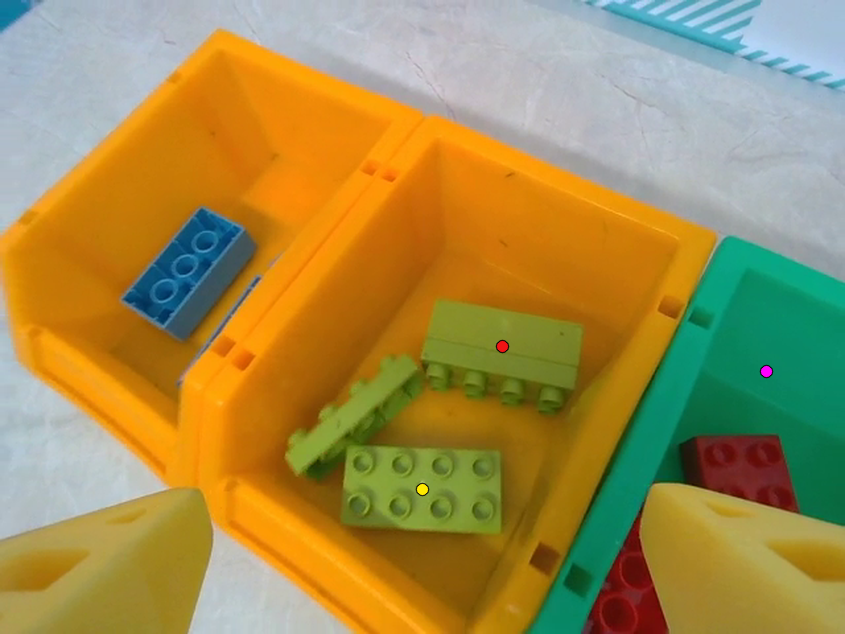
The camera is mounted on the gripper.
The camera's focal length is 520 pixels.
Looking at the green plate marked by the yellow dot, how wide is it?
3.1 centimetres.

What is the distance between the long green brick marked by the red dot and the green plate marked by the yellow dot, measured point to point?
6.6 centimetres.

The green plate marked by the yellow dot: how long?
6.4 centimetres.

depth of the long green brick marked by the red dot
21.5 centimetres.

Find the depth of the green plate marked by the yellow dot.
20.6 centimetres.

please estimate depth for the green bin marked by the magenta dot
20.4 centimetres.

